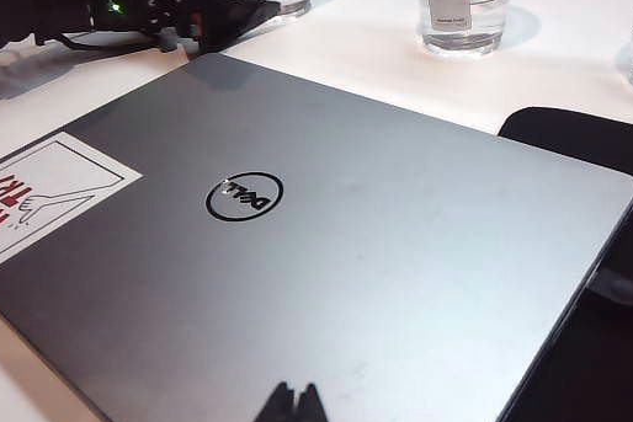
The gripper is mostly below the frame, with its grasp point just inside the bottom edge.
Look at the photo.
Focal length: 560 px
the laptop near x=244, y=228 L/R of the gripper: Left
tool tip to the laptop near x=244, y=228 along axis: 154 mm
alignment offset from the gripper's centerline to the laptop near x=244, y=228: 45 mm left, 72 mm down
